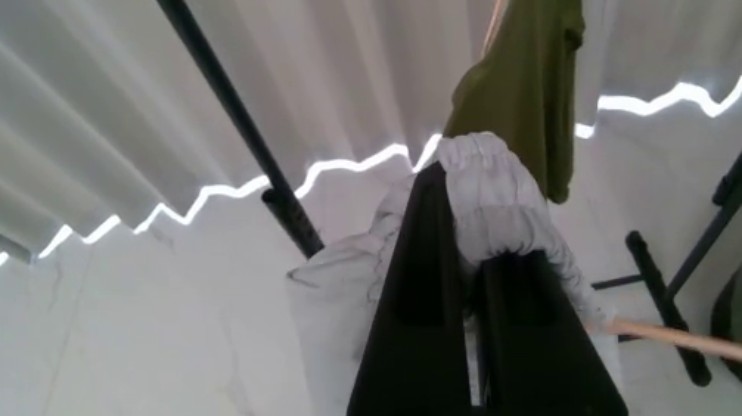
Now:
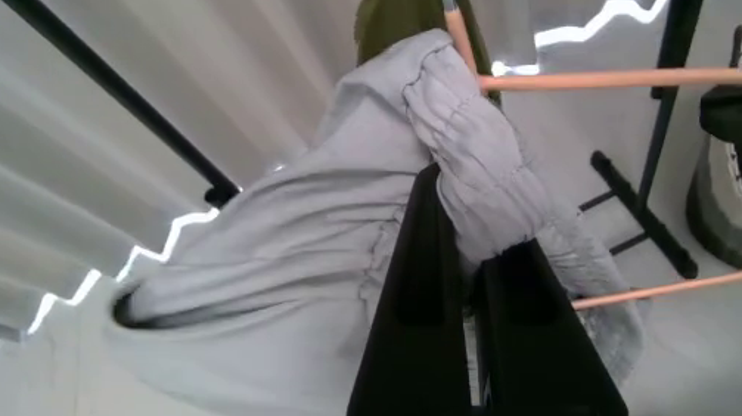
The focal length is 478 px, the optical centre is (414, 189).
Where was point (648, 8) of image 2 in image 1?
[718, 101]
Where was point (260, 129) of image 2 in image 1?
[311, 123]
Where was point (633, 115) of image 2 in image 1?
[683, 210]
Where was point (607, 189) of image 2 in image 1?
[635, 272]
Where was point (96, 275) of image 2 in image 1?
[115, 221]
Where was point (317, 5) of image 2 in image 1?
[401, 22]
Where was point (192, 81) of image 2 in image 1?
[261, 64]
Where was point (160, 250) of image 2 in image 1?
[183, 212]
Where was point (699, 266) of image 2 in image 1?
[713, 376]
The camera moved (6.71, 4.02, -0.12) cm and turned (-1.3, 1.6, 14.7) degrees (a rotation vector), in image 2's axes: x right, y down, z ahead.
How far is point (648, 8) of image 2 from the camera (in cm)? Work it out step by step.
Same point in image 1: (718, 101)
Lens distortion: small
Corrected for the turn = (718, 101) rotated by (1.3, -1.6, -14.7) degrees = (668, 19)
Parallax in x = 668 − 648 = 20 px
Pixels from centre = 668 − 414 = 254 px
Depth = (focal length × move right − pixels from centre × move ahead) / parallax = (478 × 6.71 − 254 × (-0.12)) / 20 = (3207.38 − (-30.48)) / 20 = 3237.86 / 20 = 161.9 cm
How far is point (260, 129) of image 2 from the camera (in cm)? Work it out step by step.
Same point in image 1: (311, 123)
Lens distortion: small
Corrected for the turn = (311, 123) rotated by (1.3, -1.6, -14.7) degrees = (282, 142)
Parallax in x = 282 − 260 = 22 px
Pixels from centre = 282 − 414 = -132 px
Depth = (focal length × move right − pixels from centre × move ahead) / parallax = (478 × 6.71 − (-132) × (-0.12)) / 22 = (3207.38 − 15.84) / 22 = 3191.54 / 22 = 145.1 cm
